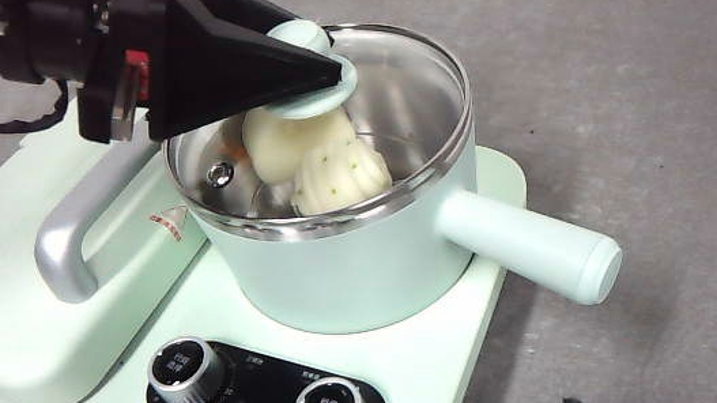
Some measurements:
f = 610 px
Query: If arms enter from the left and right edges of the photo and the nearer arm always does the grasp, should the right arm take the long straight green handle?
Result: yes
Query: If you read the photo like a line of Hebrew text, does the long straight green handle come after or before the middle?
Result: before
